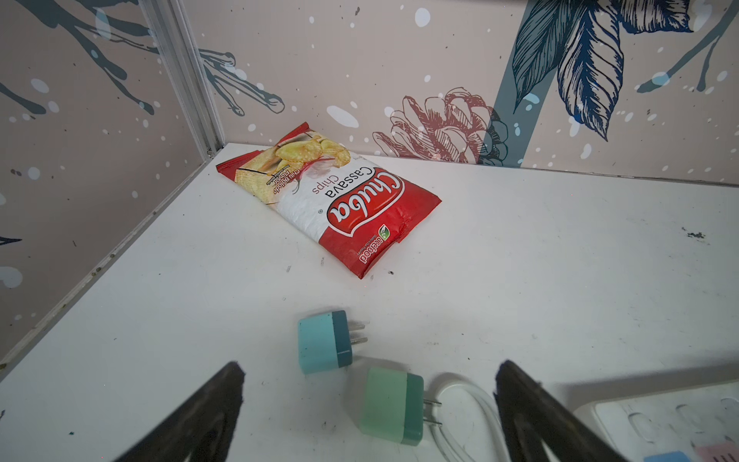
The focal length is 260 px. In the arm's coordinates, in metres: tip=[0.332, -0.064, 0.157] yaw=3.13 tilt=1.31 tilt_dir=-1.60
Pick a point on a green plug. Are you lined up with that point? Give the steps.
Green plug: pixel (392, 403)
Spot straight below the gripper: (354, 459)
Offset right in the picture: about 0.027 m
Offset up in the picture: about 0.026 m
Picture right, in the arm's axes = (cos(yaw), sin(yaw)) = (cos(3.13), sin(3.13)) = (-1.000, 0.012)
Picture up, in the arm's axes = (-sin(yaw), cos(yaw)) = (-0.012, -1.000)
Move = offset right * picture right + offset up * picture up = 0.027 * (-1.000, 0.012) + 0.026 * (-0.012, -1.000) = (-0.027, -0.026) m
Goal = tip + move = (0.332, -0.064) + (-0.027, -0.026) = (0.305, -0.090) m
Length of the move = sqrt((-0.027)^2 + (-0.026)^2) = 0.037 m
Lined up (within 0.02 m)? 0.037 >= 0.02, so no
